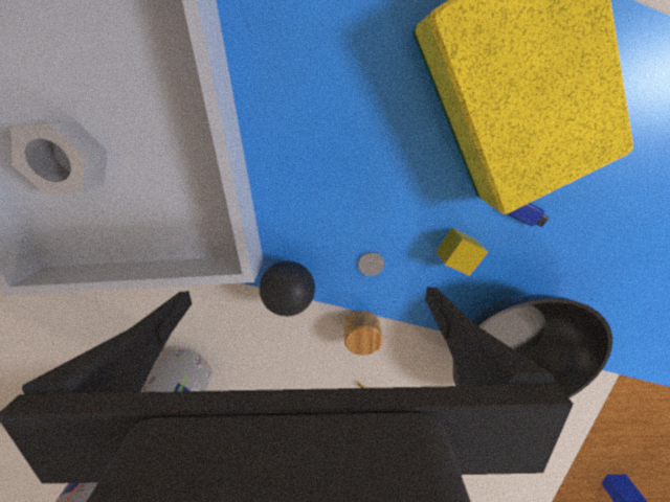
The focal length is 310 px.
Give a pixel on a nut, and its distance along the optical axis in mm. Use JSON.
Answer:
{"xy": [45, 162], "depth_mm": 191}

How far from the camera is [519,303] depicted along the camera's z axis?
0.210m

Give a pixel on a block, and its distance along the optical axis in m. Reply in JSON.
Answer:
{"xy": [461, 251], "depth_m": 0.209}

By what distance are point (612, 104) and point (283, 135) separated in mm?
177

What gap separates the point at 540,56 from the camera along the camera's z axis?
147mm

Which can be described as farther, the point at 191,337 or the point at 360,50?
the point at 191,337

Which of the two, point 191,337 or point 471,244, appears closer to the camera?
point 471,244

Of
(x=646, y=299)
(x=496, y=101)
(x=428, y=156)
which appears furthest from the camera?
(x=646, y=299)

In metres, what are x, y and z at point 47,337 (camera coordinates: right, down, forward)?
(-0.250, 0.075, 0.270)

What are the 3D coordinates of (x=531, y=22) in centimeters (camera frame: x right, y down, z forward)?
(8.9, -10.4, 14.1)

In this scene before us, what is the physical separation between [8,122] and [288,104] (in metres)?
0.171

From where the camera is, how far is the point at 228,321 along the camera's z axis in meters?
0.264

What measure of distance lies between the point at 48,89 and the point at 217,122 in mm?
110

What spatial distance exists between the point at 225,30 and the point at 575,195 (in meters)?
0.245

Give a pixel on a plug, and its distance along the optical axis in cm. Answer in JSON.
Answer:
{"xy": [530, 215], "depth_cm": 21.5}

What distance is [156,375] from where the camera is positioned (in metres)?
0.244

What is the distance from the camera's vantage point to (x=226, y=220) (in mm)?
218

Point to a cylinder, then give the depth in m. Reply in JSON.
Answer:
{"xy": [362, 333], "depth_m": 0.239}

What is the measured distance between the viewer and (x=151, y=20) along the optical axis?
6.60 inches

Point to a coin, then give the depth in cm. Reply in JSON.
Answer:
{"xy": [371, 264], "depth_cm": 23.5}

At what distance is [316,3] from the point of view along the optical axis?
0.549 feet

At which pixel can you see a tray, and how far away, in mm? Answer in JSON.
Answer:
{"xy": [146, 141], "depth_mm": 195}

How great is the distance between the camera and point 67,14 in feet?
0.546
